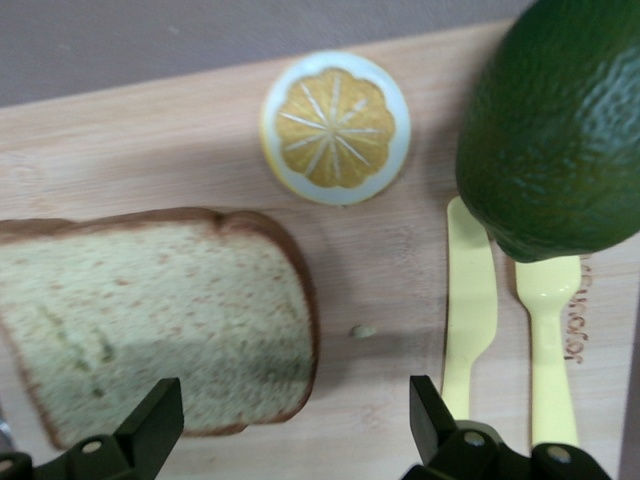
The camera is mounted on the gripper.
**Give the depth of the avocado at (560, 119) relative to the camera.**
9.4 centimeters

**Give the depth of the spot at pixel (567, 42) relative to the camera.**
9.3 centimeters

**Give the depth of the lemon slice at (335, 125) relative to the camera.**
15.2 centimeters

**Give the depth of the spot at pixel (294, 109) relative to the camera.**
15.1 centimeters

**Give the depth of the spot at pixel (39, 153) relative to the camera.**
16.4 centimeters

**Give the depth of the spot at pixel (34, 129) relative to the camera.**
16.1 centimeters

